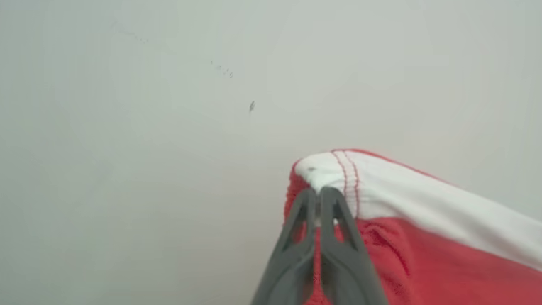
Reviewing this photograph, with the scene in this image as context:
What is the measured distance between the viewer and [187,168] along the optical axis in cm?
32.7

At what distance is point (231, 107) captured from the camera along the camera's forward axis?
1.042 ft

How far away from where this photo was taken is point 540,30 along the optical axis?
365 millimetres

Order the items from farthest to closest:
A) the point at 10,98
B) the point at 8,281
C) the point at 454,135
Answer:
the point at 454,135
the point at 8,281
the point at 10,98

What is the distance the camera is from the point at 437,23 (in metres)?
0.334

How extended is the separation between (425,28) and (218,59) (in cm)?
20.1

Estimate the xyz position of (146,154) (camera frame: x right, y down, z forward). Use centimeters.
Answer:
(-10.5, 0.3, 31.3)

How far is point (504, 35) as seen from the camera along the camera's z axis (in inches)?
14.01

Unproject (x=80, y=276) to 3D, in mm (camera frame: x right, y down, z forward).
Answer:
(-179, 118, 335)

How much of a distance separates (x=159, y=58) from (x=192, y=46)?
2.7 cm

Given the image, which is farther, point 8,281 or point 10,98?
point 8,281

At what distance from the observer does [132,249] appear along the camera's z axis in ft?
1.116

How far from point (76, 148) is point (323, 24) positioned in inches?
9.07

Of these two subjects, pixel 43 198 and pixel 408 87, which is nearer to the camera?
pixel 43 198

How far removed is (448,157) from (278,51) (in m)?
0.247

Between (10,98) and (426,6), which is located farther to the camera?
(426,6)

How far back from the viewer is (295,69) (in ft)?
1.046

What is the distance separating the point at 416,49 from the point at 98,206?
33.2 cm

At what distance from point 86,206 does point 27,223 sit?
0.157 feet

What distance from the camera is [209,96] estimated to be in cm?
31.0

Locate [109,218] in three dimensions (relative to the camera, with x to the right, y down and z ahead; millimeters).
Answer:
(-144, 60, 323)

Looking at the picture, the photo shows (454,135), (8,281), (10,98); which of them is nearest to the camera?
(10,98)

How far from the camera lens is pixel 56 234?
0.316 meters
